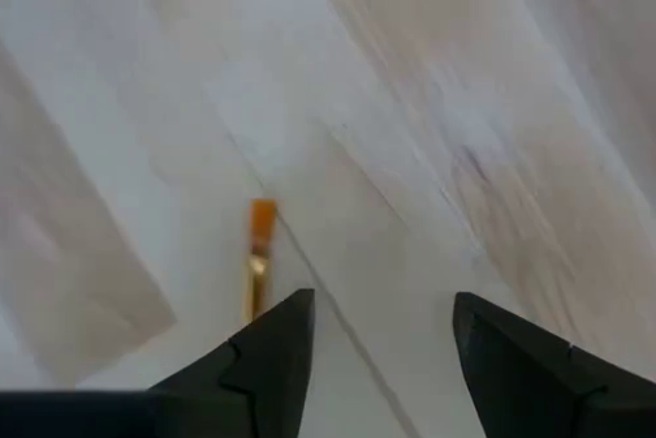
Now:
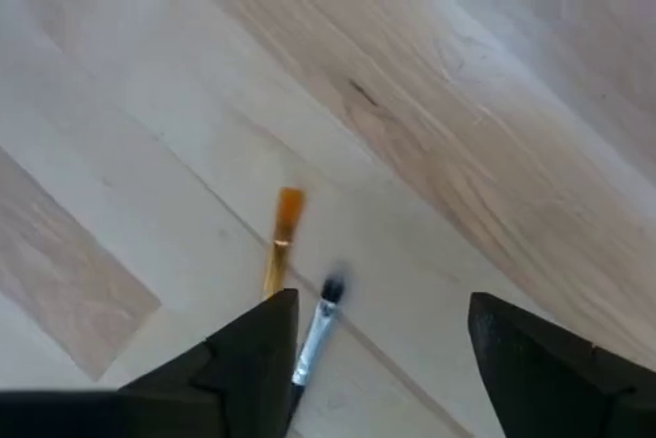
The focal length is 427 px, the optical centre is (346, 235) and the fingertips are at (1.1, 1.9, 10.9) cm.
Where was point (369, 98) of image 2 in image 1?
[480, 171]
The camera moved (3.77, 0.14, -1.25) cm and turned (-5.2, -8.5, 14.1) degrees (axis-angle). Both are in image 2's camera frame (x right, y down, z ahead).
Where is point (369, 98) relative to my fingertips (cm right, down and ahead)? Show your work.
Match in image 1: (480, 171)
Lens distortion: small
Without the rotation = (480, 171) rotated by (5.2, 8.5, -14.1) degrees = (530, 84)
Parallax in x = 530 - 369 = 161 px
Pixels from centre = 530 - 346 = 184 px
Depth = (focal length * move right - pixels from centre * move ahead) / parallax = (427 * 3.77 - 184 * (-1.25)) / 161 = (1609.79 - (-230)) / 161 = 1839.79 / 161 = 11.4 cm
Right of the camera = (x - centre x) * depth / focal length = (369 - 346) * 11.4 / 427 = 0.6 cm
Down from the camera = (y - centre y) * depth / focal length = (98 - 235) * 11.4 / 427 = -3.7 cm
Offset = (right, down, depth) - fingertips = (0.6, -3.7, 11.4) - (1.1, 1.9, 10.9) = (-0.5, -5.6, 0.5) cm
Between the fingers? no
